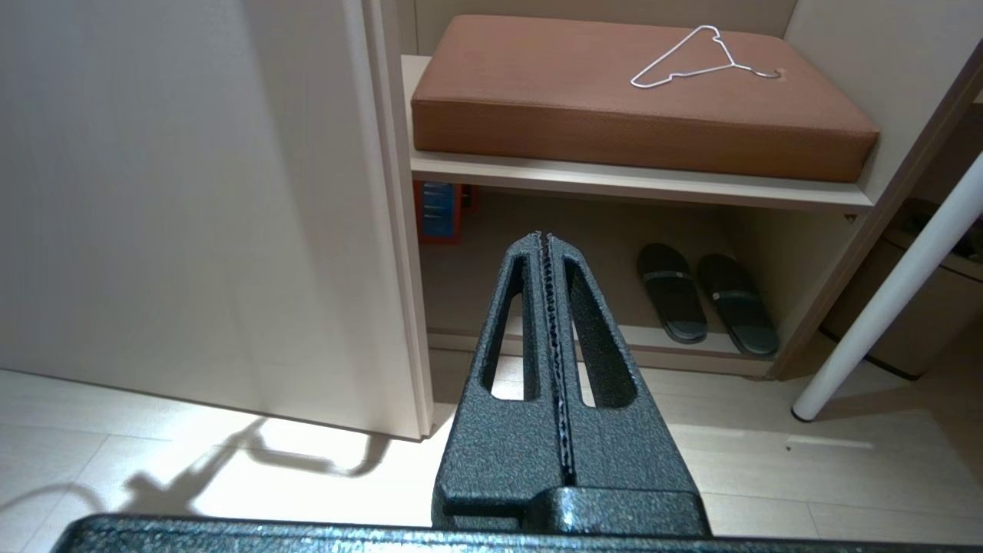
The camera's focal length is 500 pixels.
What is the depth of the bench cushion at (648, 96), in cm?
74.1
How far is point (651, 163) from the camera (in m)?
0.757
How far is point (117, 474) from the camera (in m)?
0.831
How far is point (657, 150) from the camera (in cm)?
74.3
